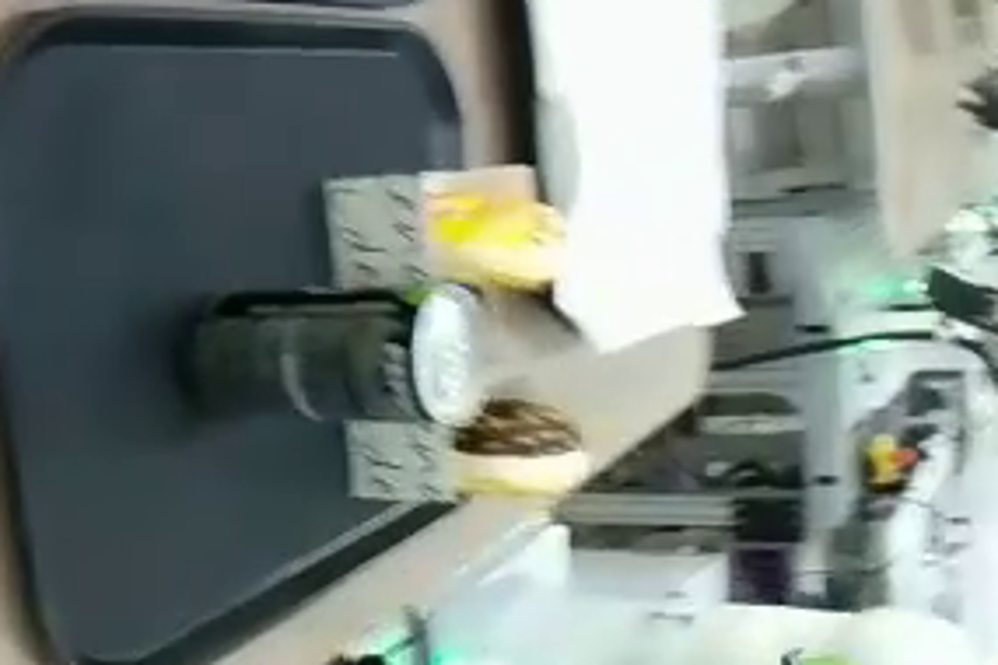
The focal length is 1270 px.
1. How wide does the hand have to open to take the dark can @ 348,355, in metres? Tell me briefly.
A gripper closing on the dark can @ 348,355 needs an opening of about 0.046 m.
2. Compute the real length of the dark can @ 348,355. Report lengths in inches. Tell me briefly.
The physical length of the dark can @ 348,355 comes to roughly 4.5 in.
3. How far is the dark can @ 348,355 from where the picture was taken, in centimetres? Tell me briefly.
From the viewpoint of this photo, the dark can @ 348,355 is 45.3 cm away.
